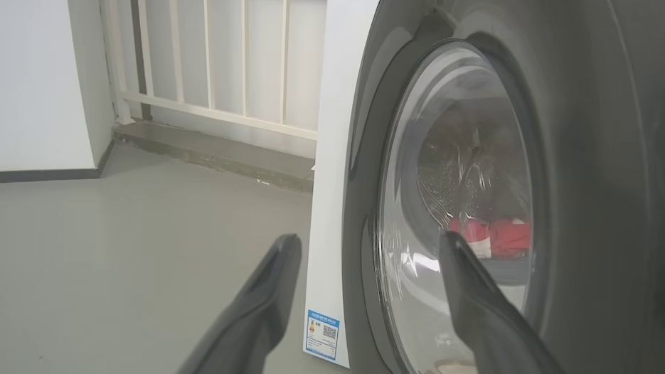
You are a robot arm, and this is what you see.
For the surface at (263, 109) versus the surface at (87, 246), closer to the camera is the surface at (87, 246).
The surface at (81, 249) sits 3.4 feet from the camera.
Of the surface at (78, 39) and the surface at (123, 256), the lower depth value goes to the surface at (123, 256).
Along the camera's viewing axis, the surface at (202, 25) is 5.3 feet out.
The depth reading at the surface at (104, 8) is 5.6 feet.
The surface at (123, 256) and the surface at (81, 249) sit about 0.4 feet from each other.
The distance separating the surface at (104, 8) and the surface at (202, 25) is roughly 1.6 feet.
